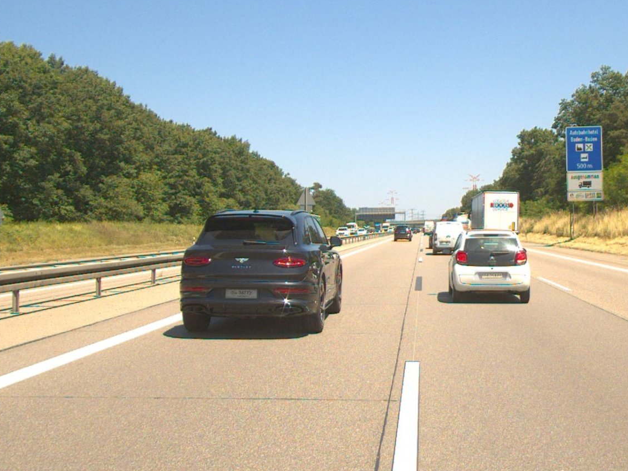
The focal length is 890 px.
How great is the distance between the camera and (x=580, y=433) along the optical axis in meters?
6.44

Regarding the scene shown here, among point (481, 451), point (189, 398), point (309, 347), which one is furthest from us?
point (309, 347)

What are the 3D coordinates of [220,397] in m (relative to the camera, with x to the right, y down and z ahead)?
(-0.82, 1.36, 8.09)

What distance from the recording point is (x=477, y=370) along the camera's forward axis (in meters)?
9.27

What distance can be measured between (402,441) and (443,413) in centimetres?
101

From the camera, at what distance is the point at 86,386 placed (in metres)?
8.76

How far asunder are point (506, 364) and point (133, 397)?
13.1ft

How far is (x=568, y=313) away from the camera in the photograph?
14.9 metres

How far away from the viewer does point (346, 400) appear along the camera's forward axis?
7.93 m

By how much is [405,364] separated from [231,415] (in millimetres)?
2951

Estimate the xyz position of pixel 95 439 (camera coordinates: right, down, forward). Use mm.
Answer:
(-1545, 1386, 6602)

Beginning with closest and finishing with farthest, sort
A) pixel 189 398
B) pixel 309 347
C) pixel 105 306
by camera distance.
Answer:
pixel 189 398
pixel 309 347
pixel 105 306

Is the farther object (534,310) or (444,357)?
(534,310)

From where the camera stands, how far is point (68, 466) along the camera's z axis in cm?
583

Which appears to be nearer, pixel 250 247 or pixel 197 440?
pixel 197 440

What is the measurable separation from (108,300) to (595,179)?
61.5 m

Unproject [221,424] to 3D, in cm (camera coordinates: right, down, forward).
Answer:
(-70, 138, 701)

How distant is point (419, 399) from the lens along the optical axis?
25.8 ft

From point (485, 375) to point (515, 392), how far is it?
3.40 feet

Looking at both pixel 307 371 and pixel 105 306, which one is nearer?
pixel 307 371

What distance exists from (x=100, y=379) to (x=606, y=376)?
16.6ft

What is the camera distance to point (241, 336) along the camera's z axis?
12477 millimetres

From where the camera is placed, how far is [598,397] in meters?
7.71
